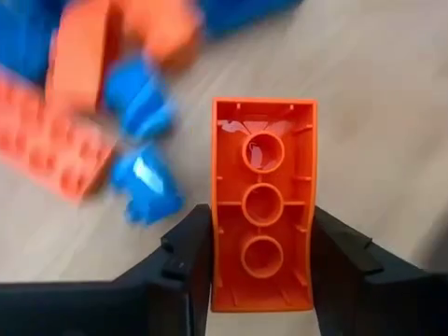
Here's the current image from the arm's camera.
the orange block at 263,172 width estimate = 31 mm
